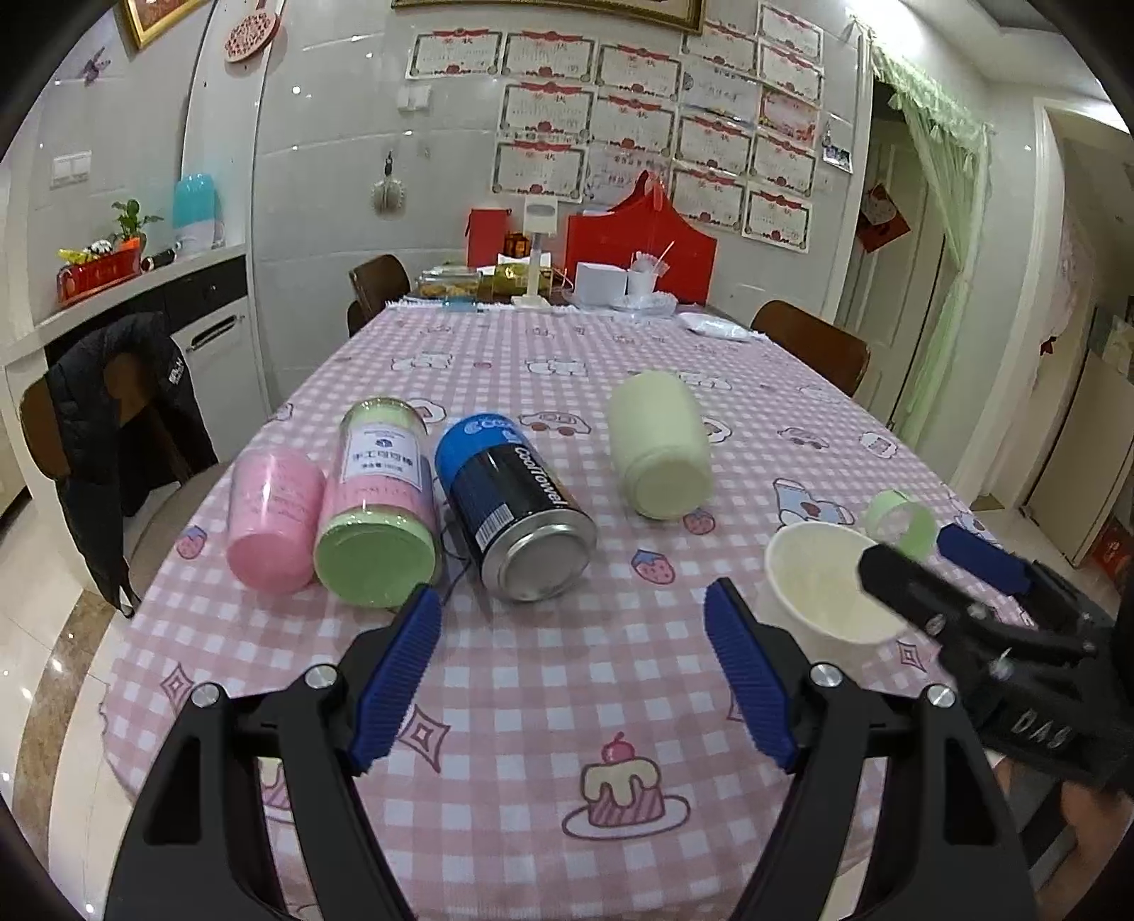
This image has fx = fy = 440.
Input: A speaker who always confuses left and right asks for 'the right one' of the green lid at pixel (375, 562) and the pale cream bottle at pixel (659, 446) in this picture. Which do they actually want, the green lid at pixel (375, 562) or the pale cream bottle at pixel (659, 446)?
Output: the green lid
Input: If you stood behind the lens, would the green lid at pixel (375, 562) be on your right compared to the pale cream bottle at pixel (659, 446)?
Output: no
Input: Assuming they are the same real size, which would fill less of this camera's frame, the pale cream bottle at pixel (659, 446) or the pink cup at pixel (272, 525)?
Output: the pale cream bottle
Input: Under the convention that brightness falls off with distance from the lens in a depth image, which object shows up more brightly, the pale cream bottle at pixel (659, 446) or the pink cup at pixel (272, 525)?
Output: the pink cup
